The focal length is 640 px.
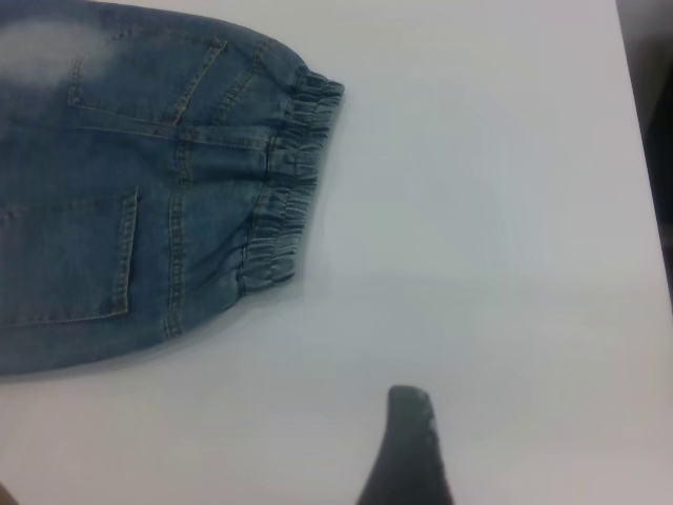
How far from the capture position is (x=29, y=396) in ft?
1.415

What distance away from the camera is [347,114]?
55.1 centimetres

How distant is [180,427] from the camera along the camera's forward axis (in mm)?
410

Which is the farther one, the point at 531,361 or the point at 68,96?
the point at 68,96

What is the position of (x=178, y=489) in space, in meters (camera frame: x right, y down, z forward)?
(-0.092, 0.140, 0.389)

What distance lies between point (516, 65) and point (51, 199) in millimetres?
412

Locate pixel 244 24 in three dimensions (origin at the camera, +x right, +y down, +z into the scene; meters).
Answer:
(-0.085, -0.229, 0.629)

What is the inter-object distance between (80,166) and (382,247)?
0.264 m

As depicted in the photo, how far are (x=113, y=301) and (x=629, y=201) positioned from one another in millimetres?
386

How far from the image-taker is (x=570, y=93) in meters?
0.545

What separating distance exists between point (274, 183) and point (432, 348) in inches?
7.19

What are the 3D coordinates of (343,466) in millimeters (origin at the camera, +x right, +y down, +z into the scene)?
(7, 126, 389)

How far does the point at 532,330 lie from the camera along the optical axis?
0.428m

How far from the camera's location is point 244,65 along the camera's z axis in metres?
0.577

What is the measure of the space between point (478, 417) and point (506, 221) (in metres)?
0.154

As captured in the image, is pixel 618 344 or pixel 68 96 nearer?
pixel 618 344

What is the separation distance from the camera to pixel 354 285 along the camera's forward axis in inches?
18.02

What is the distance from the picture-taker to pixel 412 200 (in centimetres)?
49.6

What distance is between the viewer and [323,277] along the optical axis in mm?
464

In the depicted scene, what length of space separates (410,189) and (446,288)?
3.65 inches
